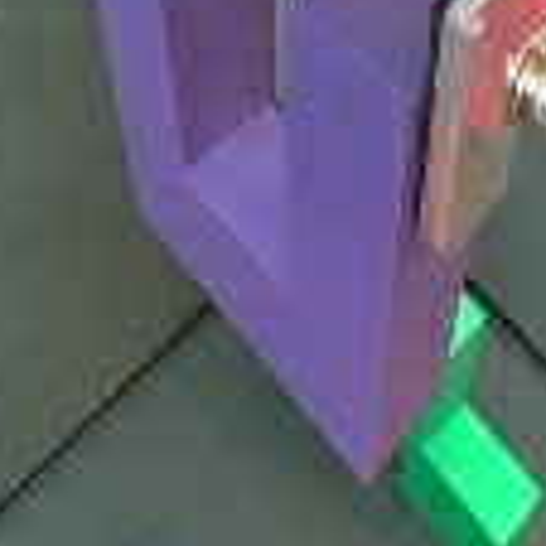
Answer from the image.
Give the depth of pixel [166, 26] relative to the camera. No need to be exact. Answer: 18 centimetres
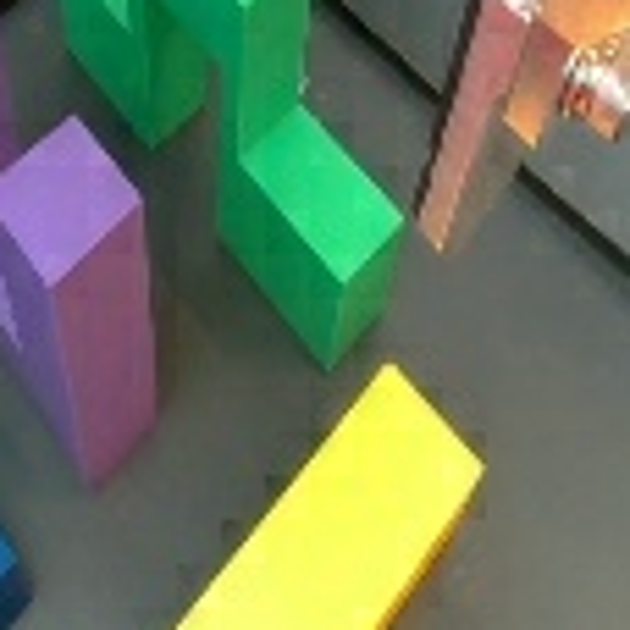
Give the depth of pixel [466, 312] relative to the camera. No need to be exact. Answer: 34 centimetres
